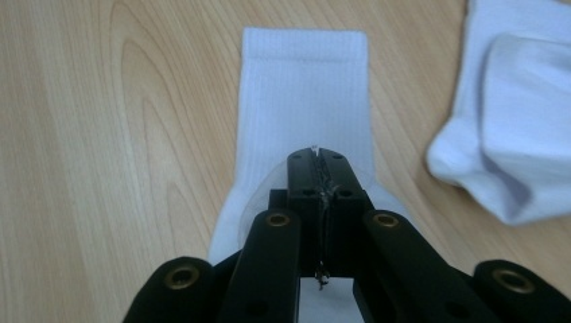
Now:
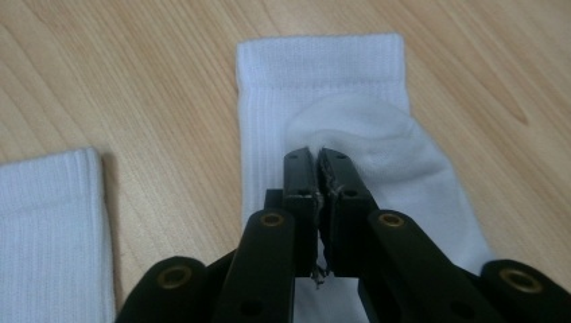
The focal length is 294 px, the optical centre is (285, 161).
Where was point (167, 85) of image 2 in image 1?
[402, 13]
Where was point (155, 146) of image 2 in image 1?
[393, 47]
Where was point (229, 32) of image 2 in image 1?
out of view
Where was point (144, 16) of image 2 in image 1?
out of view
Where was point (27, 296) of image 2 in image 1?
[315, 114]
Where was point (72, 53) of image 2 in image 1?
out of view
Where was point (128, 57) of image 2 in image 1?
out of view
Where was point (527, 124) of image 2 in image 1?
out of view
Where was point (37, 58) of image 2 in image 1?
out of view
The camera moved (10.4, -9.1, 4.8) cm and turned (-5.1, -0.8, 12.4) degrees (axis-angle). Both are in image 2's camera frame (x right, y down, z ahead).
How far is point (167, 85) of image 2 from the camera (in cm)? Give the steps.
Same point in image 1: (402, 13)
Lens distortion: small
Without the rotation = (402, 13) rotated by (5.1, 0.8, -12.4) degrees = (374, -46)
Parallax in x = 374 − 167 = 207 px
Pixels from centre = 374 − 285 = 89 px
Depth = (focal length × move right − pixels from centre × move ahead) ÷ parallax = (294 × 10.4 − 89 × 4.8) ÷ 207 = (3057.6 − 427.2) ÷ 207 = 2630.4 ÷ 207 = 12.7 cm
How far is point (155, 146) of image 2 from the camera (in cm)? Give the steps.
Same point in image 1: (393, 47)
Lens distortion: small
Without the rotation = (393, 47) rotated by (5.1, 0.8, -12.4) degrees = (371, -7)
Parallax in x = 371 − 155 = 216 px
Pixels from centre = 371 − 285 = 86 px
Depth = (focal length × move right − pixels from centre × move ahead) ÷ parallax = (294 × 10.4 − 86 × 4.8) ÷ 216 = (3057.6 − 412.8) ÷ 216 = 2644.8 ÷ 216 = 12.2 cm
